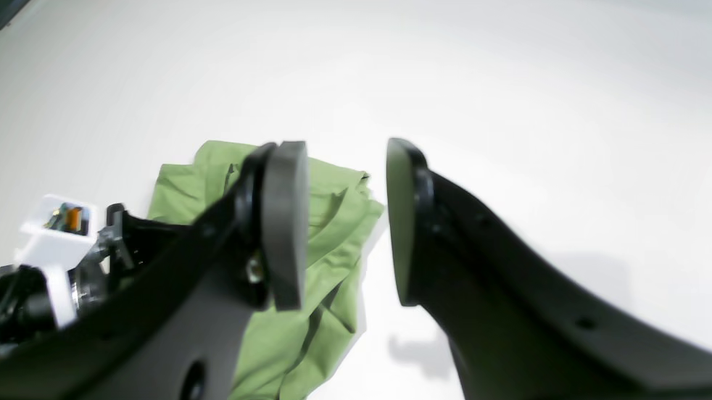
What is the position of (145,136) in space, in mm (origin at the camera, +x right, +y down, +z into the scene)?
(-212, -64, 392)

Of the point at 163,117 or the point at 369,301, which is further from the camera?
the point at 163,117

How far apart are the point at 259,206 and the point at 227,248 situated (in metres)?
0.014

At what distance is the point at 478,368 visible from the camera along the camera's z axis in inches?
2.94

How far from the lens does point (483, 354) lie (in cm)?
7.2

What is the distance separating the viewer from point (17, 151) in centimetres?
42.3

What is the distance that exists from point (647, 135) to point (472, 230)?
0.956 feet

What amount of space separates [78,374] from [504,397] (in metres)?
0.061

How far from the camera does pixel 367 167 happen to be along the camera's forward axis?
0.328m

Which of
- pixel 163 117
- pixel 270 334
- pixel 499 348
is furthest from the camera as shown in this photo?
pixel 163 117

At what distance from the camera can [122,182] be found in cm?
37.5

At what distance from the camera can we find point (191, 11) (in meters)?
0.451

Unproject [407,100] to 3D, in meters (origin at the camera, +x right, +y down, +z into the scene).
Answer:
(0.045, -0.087, 0.345)

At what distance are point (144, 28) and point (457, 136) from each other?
39.1 centimetres

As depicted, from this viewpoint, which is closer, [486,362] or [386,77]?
[486,362]

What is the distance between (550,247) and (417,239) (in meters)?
0.227

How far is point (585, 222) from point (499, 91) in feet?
0.407

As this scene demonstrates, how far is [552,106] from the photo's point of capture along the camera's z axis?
1.034 ft

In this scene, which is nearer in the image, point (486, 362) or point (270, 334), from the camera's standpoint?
point (486, 362)

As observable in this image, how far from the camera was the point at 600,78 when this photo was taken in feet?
1.038

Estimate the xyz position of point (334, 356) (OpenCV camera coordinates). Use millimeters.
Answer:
(-15, 106, 275)

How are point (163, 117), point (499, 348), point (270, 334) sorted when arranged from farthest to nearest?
point (163, 117) > point (270, 334) > point (499, 348)

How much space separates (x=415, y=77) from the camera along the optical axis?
1.157 ft
